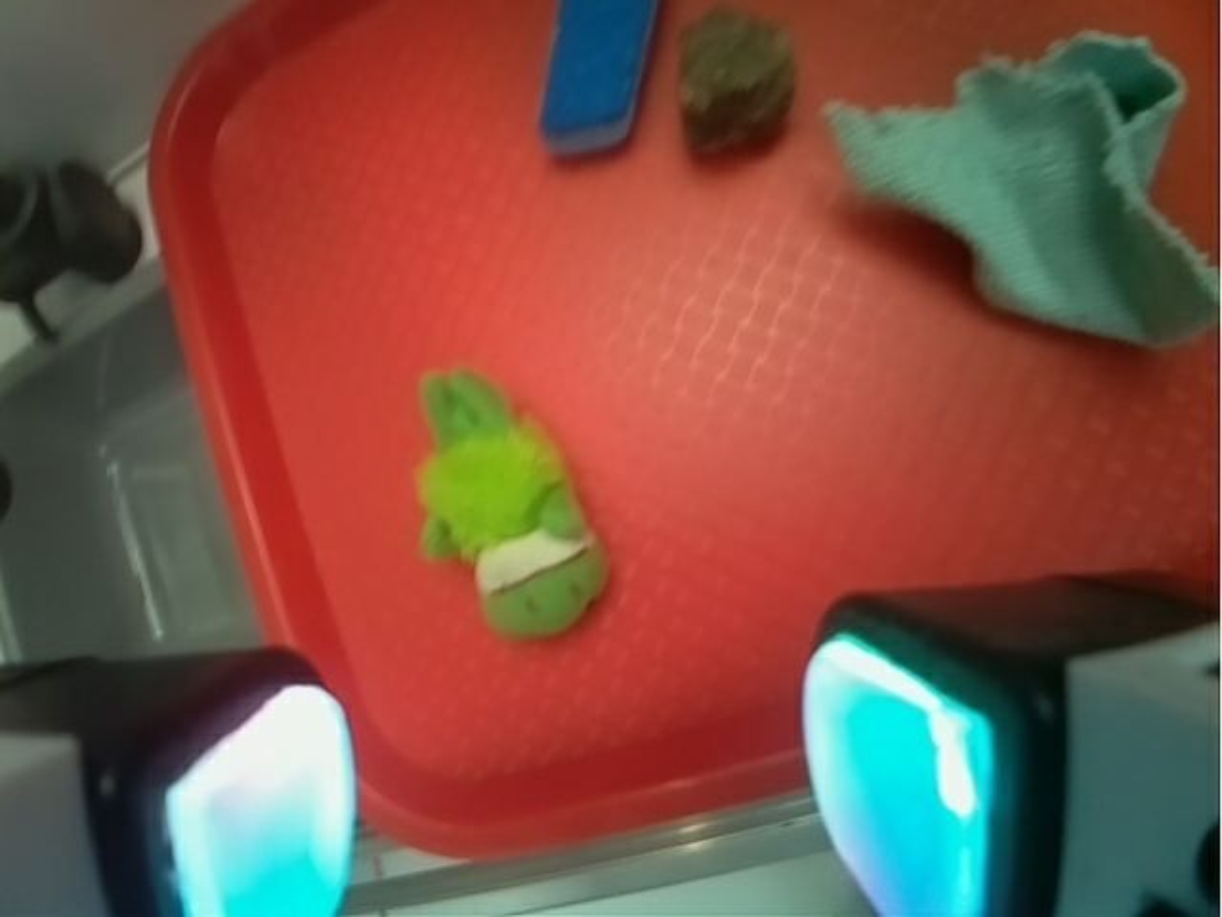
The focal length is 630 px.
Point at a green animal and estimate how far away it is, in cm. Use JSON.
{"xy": [493, 486], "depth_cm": 16.2}
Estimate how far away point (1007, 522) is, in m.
0.156
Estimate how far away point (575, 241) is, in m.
0.188
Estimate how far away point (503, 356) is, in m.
0.192
